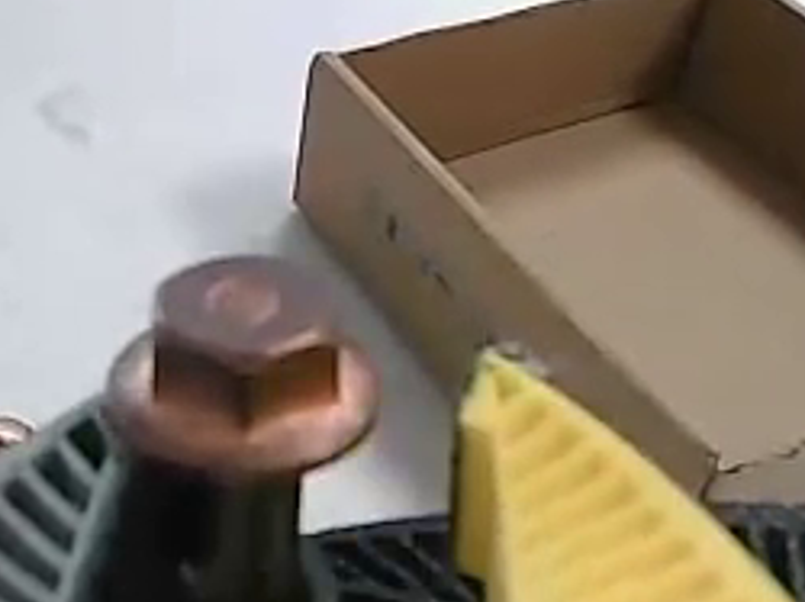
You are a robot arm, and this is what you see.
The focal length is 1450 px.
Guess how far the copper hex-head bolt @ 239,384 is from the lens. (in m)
Approximately 0.11 m.
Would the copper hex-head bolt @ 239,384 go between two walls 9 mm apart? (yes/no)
No
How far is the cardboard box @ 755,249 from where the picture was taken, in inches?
Around 18 in.
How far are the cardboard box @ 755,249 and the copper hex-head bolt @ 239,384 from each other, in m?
Approximately 0.38 m.
